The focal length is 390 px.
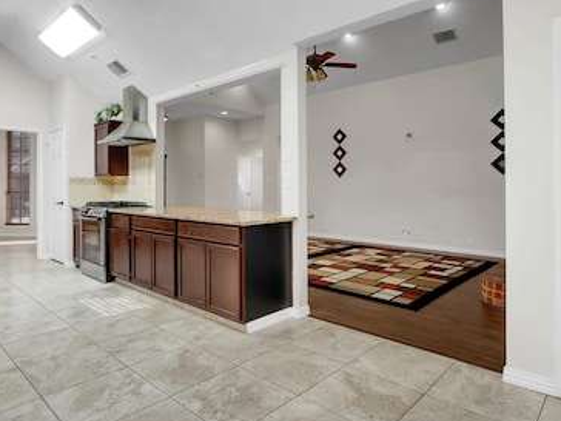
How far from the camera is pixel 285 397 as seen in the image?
2329 millimetres

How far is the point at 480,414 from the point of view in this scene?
2196 millimetres

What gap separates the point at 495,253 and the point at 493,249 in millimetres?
72

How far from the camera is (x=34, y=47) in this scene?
219 inches

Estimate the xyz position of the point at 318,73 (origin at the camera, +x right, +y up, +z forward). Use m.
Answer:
(0.47, 1.73, 4.84)

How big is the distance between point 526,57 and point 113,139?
4.66 meters

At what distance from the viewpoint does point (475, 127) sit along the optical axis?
635cm

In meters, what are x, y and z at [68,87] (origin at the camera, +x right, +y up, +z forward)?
(-3.32, 1.94, 5.90)

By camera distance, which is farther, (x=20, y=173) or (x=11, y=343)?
(x=20, y=173)

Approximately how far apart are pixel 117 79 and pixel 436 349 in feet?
16.5

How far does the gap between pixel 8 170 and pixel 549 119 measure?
1073cm

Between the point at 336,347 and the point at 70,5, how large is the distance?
4.72 metres

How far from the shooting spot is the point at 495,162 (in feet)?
20.3

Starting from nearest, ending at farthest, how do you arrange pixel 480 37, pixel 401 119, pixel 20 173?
1. pixel 480 37
2. pixel 401 119
3. pixel 20 173

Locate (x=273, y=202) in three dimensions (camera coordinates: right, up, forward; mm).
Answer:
(-185, 214, 9356)

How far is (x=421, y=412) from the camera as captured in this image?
220 cm

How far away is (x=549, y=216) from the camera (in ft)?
7.71

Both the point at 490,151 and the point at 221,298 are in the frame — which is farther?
the point at 490,151

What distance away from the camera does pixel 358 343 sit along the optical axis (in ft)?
10.2

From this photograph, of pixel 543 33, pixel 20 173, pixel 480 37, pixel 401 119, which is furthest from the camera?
pixel 20 173

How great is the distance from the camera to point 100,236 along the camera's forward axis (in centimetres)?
495

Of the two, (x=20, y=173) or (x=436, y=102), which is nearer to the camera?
(x=436, y=102)

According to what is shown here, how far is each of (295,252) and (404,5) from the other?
222 cm
